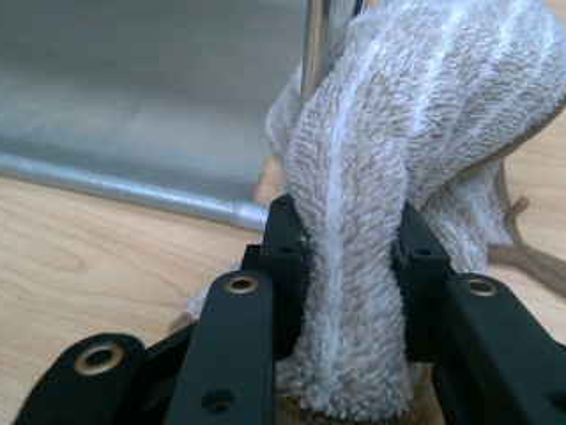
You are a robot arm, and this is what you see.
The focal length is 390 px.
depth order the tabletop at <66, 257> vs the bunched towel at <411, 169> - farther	tabletop
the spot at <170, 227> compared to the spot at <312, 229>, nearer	spot at <312, 229>
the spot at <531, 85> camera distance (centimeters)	10
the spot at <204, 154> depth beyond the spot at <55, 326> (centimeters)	5
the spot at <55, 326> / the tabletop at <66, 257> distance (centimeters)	3
